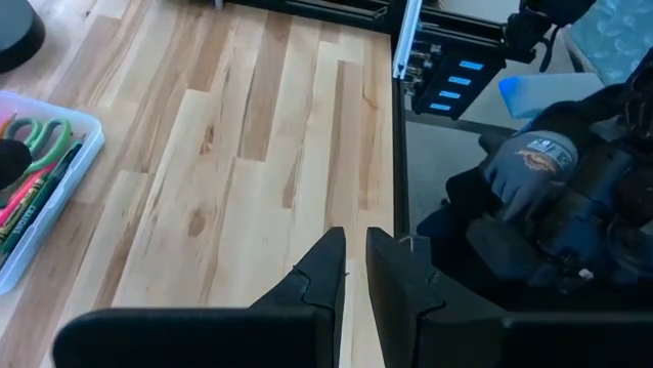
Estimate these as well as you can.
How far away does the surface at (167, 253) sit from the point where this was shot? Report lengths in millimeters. 385 mm
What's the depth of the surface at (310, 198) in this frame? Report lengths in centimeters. 45.1 cm
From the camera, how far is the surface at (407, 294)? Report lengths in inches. 2.6 in
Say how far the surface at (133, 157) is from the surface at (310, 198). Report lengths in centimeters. 23.6 cm
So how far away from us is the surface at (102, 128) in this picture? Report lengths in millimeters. 440 mm
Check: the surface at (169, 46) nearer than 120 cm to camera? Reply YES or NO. YES
